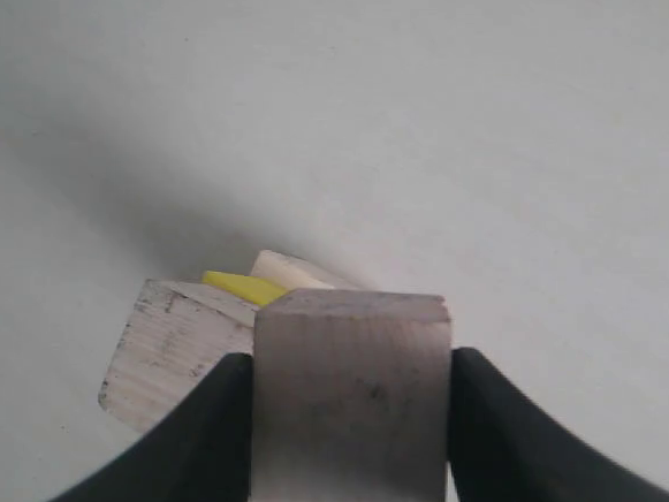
estimated depth of the spot at pixel [608, 38] (mm): 344
est. distance the spot at pixel [608, 38] to the spot at pixel [37, 381] (mm): 470
the spot at pixel [629, 222] z-depth (mm): 330
the spot at pixel [525, 99] distance from viewpoint (mm): 355
